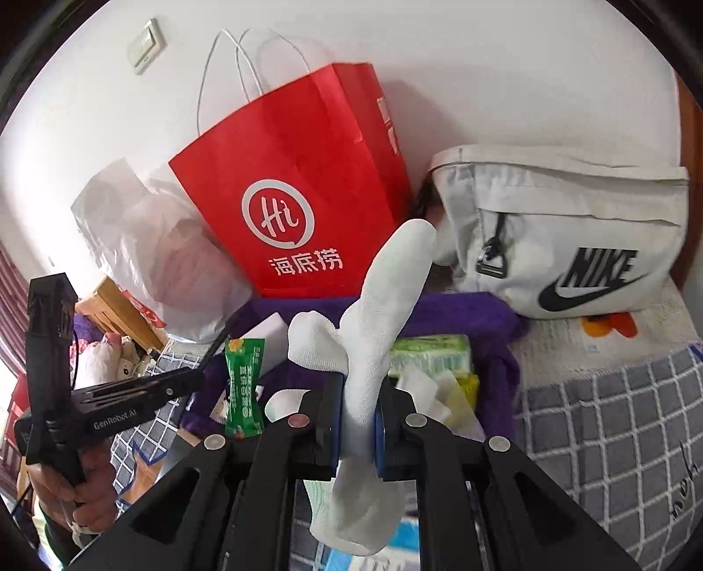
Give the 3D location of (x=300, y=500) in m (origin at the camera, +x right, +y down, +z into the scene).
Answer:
(-0.053, 0.188, 0.197)

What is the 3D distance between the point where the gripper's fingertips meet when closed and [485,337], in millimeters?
152

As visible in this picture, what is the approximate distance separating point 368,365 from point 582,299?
24.0 centimetres

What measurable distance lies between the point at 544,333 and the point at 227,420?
0.363 metres

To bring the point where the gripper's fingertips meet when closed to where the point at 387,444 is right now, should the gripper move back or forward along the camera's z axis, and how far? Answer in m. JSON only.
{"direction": "back", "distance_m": 0.055}

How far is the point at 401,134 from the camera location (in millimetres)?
280

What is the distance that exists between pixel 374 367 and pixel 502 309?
0.599 ft

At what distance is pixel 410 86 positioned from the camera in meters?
0.235

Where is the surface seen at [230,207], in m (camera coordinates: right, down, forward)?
(-0.141, -0.101, 0.265)

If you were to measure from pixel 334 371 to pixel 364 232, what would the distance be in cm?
17.1

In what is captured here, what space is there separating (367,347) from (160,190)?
0.529 m

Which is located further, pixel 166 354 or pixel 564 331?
pixel 166 354

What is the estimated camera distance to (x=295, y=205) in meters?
0.247

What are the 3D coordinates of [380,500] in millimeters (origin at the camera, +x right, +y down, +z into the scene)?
(10, 85, 92)

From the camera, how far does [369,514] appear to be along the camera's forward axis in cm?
8.9

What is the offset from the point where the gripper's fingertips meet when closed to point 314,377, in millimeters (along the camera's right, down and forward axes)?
(-49, 51, 163)

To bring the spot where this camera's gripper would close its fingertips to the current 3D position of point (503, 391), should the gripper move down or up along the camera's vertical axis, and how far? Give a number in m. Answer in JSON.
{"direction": "down", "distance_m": 0.038}

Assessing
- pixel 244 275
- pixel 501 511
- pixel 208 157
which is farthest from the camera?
pixel 244 275

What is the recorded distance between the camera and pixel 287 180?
0.227 meters

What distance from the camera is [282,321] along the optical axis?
1.001 feet

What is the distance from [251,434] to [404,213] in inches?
11.31

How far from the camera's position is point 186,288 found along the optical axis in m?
0.325

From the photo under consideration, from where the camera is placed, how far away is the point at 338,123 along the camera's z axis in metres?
0.182

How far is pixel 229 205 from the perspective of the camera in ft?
0.862

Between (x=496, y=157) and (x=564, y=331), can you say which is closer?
(x=496, y=157)

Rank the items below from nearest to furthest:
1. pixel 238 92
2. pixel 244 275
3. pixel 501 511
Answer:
pixel 501 511
pixel 238 92
pixel 244 275

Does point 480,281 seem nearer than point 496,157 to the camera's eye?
No
